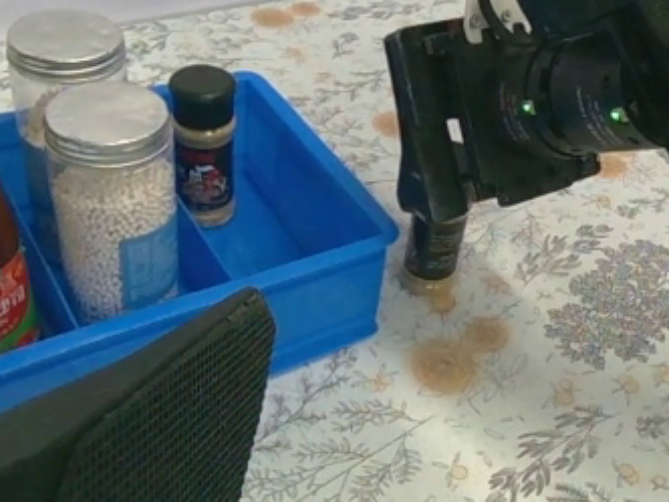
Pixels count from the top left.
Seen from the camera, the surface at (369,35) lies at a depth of 86 centimeters.
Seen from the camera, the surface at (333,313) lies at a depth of 52 centimeters.
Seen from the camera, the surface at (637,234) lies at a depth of 66 centimeters.
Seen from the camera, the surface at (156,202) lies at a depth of 47 centimeters.
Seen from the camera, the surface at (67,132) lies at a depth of 44 centimeters.
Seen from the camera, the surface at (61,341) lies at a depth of 43 centimeters.
